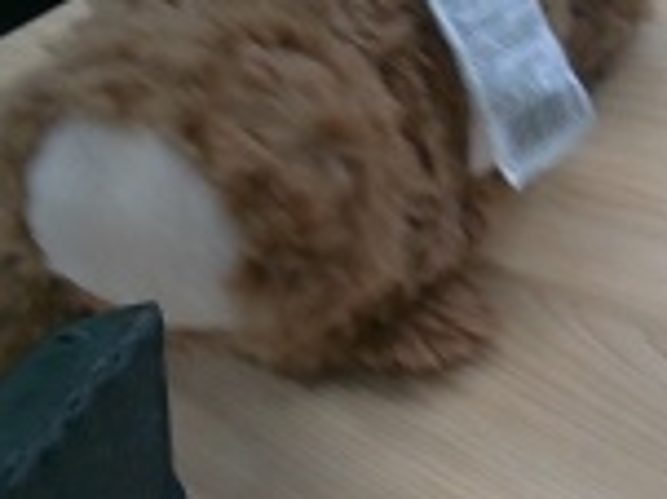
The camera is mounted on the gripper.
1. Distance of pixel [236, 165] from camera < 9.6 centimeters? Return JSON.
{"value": false}
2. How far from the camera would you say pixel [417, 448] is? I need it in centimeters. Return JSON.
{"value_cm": 24.7}
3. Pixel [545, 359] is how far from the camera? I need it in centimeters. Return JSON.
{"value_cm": 26.1}
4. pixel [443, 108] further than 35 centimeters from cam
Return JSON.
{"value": false}
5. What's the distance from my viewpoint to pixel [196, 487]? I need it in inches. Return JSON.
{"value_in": 10.0}
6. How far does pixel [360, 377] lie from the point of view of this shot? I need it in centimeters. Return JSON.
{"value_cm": 27.2}
